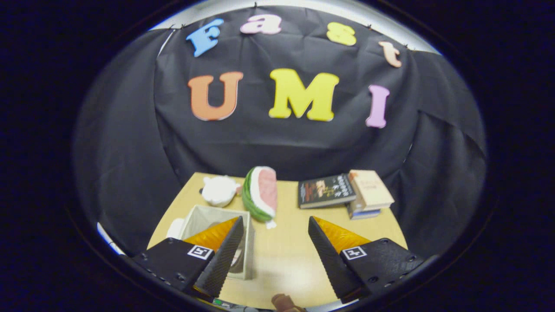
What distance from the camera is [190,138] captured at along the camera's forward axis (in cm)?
75.1

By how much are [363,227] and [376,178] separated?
0.298m

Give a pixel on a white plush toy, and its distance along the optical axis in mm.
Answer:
[220,190], 569 mm

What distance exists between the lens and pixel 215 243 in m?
0.084

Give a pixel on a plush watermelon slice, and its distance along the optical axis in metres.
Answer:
[261,193], 0.527 metres

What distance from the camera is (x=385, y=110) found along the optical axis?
65.5 centimetres

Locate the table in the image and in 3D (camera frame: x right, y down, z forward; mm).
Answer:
[286, 260], at (17, 408, 359)

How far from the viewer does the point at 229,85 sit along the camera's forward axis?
61.8 cm

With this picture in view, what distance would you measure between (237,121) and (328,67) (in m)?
0.616

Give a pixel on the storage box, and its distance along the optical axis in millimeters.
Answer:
(204, 219), 409 millimeters

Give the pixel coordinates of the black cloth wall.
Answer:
(130, 143)

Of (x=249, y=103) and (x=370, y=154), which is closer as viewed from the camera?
(x=249, y=103)

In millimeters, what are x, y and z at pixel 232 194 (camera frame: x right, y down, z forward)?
(-227, 190, 602)

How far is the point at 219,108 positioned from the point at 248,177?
0.468 meters

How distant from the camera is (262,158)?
83.6 cm

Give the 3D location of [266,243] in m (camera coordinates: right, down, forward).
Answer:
(-0.058, 0.365, 0.429)

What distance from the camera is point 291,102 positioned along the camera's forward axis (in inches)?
26.50

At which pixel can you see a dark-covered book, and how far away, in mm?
(324, 191), 613 mm

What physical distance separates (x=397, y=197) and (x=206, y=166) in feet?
4.923

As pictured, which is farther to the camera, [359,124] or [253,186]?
[359,124]

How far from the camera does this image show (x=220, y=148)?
802mm

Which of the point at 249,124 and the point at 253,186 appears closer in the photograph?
the point at 253,186

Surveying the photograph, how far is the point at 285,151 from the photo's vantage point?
0.812 metres
